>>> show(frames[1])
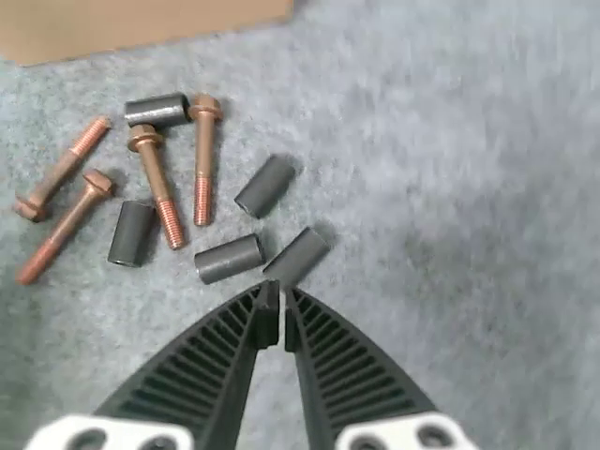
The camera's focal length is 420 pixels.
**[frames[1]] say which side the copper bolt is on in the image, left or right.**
left

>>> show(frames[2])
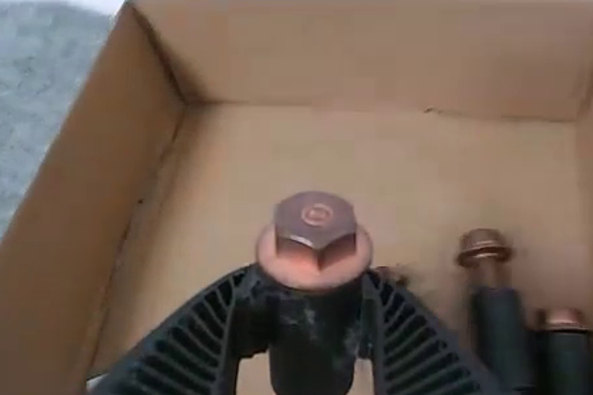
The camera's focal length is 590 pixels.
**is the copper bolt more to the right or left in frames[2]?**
right

